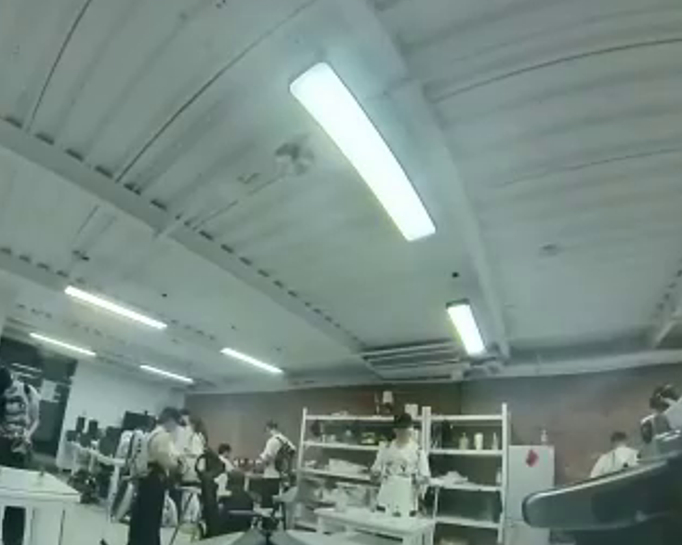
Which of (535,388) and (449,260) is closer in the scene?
(449,260)

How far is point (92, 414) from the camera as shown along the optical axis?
11.831ft

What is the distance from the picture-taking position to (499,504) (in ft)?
10.153

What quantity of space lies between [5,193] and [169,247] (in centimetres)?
154.9

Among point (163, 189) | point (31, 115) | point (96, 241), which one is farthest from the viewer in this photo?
point (96, 241)

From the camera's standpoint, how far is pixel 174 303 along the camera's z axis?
374.8 cm

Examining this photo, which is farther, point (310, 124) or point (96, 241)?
point (96, 241)

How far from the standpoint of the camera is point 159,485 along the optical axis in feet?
7.086

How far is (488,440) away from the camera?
3619mm

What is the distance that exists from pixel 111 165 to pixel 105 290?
2236 mm

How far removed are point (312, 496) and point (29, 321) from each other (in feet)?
16.660

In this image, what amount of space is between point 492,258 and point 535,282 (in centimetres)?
60.8

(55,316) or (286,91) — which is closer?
(286,91)

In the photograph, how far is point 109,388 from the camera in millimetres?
3962

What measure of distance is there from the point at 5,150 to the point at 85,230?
115.9cm

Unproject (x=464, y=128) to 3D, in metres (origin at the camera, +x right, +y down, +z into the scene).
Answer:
(0.681, -0.799, 1.851)

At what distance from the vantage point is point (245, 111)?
5.833 ft

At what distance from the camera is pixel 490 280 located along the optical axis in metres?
2.702

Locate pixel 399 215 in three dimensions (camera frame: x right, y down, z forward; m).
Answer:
(0.325, -0.321, 1.928)

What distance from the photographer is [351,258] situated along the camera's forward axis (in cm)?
294.2

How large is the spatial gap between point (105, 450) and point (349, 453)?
3705 mm

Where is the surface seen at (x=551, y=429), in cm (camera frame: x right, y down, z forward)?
(269.5, 171.3, 357.1)

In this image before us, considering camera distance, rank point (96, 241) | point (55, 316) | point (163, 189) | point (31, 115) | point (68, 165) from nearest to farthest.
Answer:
point (31, 115) → point (68, 165) → point (163, 189) → point (96, 241) → point (55, 316)
